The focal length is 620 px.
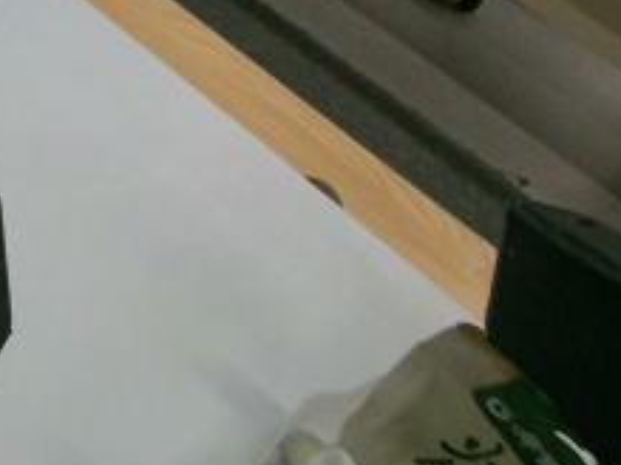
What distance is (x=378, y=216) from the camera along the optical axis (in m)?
0.517

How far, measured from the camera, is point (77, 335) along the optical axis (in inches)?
13.67

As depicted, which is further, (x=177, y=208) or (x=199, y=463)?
(x=177, y=208)

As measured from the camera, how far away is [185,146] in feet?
1.468

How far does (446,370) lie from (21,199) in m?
0.269

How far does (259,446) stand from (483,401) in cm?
13.8

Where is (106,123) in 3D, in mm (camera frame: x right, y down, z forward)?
(-149, -80, 429)

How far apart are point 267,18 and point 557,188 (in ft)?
2.675

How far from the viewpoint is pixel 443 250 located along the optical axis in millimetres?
526

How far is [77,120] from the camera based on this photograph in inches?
16.52

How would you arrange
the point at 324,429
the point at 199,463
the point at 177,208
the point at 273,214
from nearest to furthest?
the point at 199,463, the point at 324,429, the point at 177,208, the point at 273,214

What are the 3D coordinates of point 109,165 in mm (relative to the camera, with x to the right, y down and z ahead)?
(-140, -46, 412)

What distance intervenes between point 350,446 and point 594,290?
261 mm

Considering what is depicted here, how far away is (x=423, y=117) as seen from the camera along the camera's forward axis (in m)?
1.556

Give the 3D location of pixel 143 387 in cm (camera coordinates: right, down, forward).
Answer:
(-9.7, 8.9, 35.0)

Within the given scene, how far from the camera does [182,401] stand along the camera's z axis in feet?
1.169

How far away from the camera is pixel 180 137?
44.9 centimetres

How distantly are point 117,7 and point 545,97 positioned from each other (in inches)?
59.21

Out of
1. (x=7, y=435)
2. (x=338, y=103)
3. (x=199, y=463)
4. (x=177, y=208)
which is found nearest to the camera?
(x=7, y=435)

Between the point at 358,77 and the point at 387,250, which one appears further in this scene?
the point at 358,77

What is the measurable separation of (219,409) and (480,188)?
1.239 metres

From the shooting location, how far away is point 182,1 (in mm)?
1446
